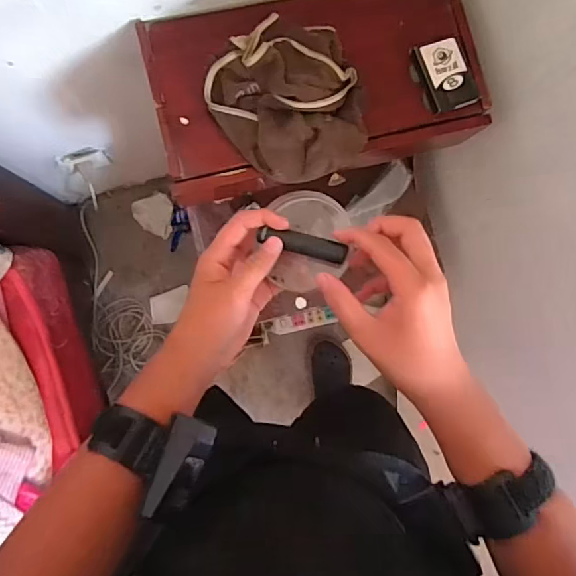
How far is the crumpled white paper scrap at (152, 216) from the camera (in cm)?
127.1
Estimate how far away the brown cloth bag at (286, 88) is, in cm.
59.2
